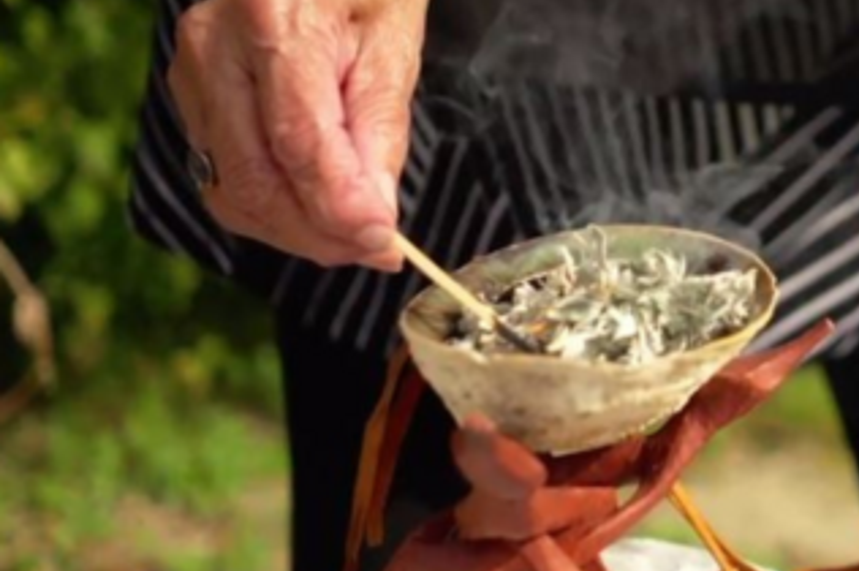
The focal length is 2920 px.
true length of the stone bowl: 12 centimeters
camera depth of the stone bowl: 99 centimeters
